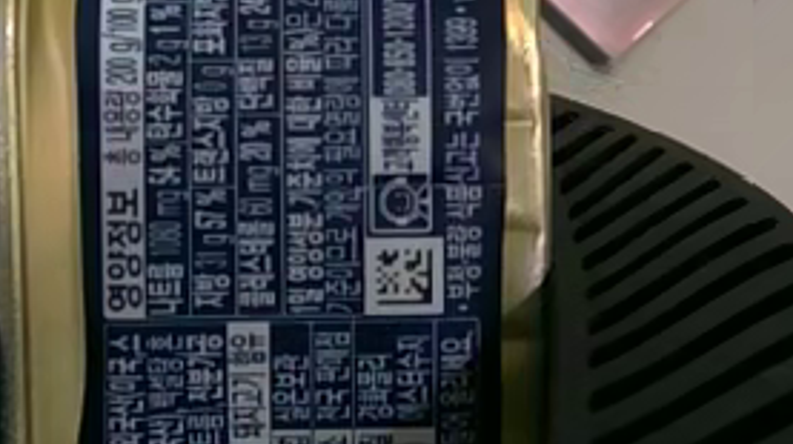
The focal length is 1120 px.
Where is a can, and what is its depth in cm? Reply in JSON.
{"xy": [296, 362], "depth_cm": 9.7}
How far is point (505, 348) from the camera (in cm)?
9.8
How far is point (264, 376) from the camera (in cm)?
9.7
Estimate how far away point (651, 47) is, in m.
0.292
